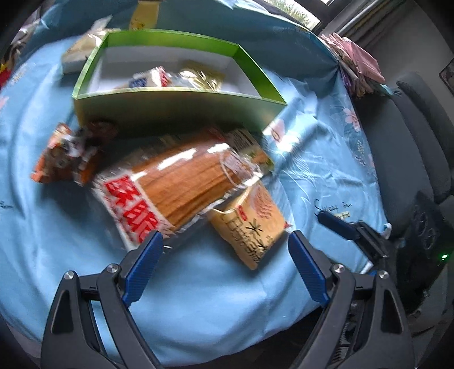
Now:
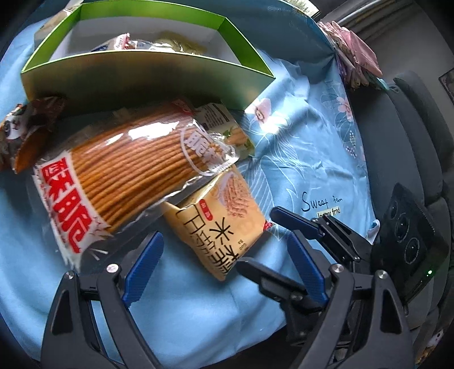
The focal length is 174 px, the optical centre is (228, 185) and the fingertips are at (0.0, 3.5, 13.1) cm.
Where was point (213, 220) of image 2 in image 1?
[247, 221]
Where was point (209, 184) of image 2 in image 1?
[243, 194]
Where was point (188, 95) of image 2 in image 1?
[217, 122]
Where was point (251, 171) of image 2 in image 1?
[272, 184]
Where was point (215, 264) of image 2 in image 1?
[250, 253]
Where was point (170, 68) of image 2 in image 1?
[202, 102]
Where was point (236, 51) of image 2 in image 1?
[251, 79]
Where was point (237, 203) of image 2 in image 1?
[263, 208]
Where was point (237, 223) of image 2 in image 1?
[265, 223]
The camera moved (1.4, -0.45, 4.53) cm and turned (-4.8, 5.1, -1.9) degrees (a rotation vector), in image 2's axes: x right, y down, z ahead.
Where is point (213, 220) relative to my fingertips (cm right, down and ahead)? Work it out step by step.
In image 1: (247, 221)
Lens distortion: too large to triangulate
Estimated depth ≈ 12.3 cm
Right of the camera = (x - centre x) * depth / focal length = (213 - 228) * 12.3 / 174 = -1.1 cm
Down from the camera = (y - centre y) * depth / focal length = (220 - 185) * 12.3 / 174 = 2.5 cm
Offset = (right, down, depth) - fingertips = (-1.1, 2.5, 12.3) - (0.0, 3.5, 13.1) = (-1.1, -1.0, -0.8) cm
Between the fingers? maybe
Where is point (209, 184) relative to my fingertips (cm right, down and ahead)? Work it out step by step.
In image 1: (243, 194)
Lens distortion: small
Corrected for the turn = (243, 194) rotated by (4.8, -5.1, 1.9) degrees = (227, 180)
Shift in x = 227 - 209 = 18 px
Pixels from centre = 227 - 228 = -1 px
Depth = (focal length * move right - pixels from centre * move ahead) / shift = (174 * 1.4 - (-1) * 4.53) / 18 = (243.6 - (-4.53)) / 18 = 248.13 / 18 = 13.8 cm
Right of the camera = (x - centre x) * depth / focal length = (209 - 228) * 13.8 / 174 = -1.5 cm
Down from the camera = (y - centre y) * depth / focal length = (184 - 185) * 13.8 / 174 = -0.1 cm
Offset = (right, down, depth) - fingertips = (-1.5, -0.1, 13.8) - (0.0, 3.5, 13.1) = (-1.5, -3.6, 0.7) cm
Between the fingers? no
